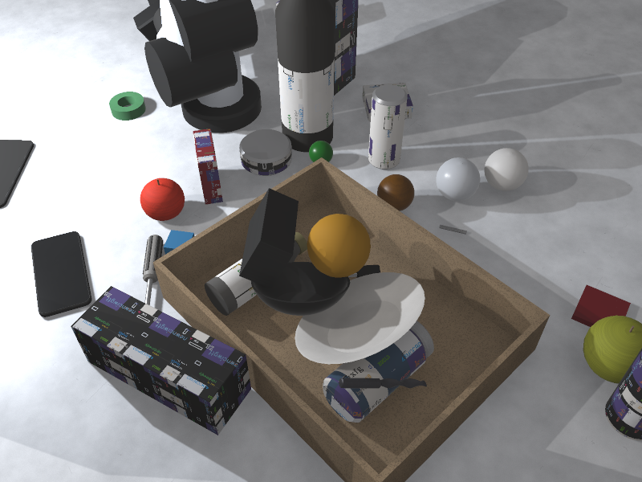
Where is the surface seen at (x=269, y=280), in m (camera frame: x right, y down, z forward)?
(-0.065, 0.050, 0.823)

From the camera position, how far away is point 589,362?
2.629 ft

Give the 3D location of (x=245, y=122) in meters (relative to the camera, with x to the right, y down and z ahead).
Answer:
(-0.132, -0.206, 1.148)

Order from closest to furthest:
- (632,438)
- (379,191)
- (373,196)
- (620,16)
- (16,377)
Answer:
(632,438) < (16,377) < (373,196) < (379,191) < (620,16)

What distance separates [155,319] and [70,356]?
147mm

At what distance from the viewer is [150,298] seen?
2.926ft

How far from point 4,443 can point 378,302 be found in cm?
47.4

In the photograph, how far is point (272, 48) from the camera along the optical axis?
4.365 ft

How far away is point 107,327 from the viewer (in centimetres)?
77.8

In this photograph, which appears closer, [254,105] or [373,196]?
[373,196]

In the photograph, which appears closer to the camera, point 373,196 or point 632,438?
point 632,438

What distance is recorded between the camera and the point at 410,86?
48.87 inches

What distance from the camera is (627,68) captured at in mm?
1279

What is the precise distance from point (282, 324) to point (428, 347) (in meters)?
0.20

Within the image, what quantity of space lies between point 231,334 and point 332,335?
5.06 inches

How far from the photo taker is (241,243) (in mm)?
955

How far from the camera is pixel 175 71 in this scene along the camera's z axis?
1.03 metres
